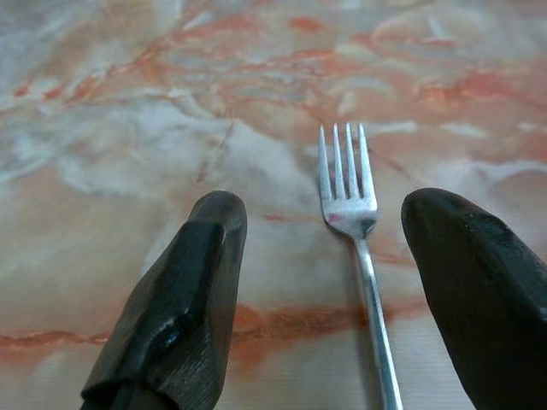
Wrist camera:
Query: Depth reading at the point at 484,226?
Result: 0.078 meters.
Query: Could you work out the distance between the point at 20,192 and the point at 128,171?
Result: 0.056 meters.
Query: Please compute the straight-line distance between the point at 80,161 and the point at 484,226.
Result: 0.185 meters.
Query: Estimate how far the point at 351,90 lies from the point at 291,365 in the physical scene.
Result: 0.159 meters.
Query: Of the point at 291,365 and the point at 20,192, which is a longer way from the camera?
Result: The point at 20,192.
Query: What's the z-distance of the point at 351,90 from the camera?
Result: 0.207 meters.
